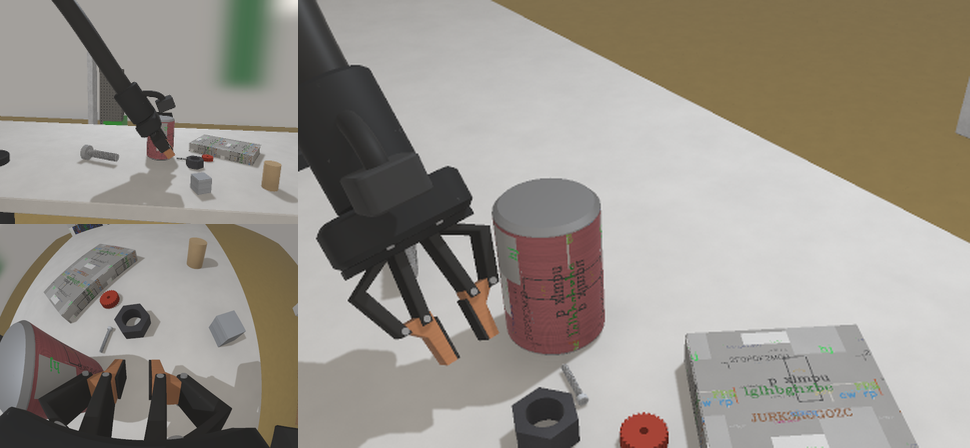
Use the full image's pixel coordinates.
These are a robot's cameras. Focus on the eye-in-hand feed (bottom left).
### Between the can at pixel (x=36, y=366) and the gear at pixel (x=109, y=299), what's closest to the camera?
the can

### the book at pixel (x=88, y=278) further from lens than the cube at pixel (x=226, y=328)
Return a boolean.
true

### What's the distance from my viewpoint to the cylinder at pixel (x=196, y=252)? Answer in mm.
~172 millimeters

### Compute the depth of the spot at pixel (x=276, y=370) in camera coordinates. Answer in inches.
~31.7 inches

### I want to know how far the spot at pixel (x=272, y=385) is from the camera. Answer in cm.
~76.2 centimeters

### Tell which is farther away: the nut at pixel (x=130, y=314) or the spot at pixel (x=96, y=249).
the spot at pixel (x=96, y=249)

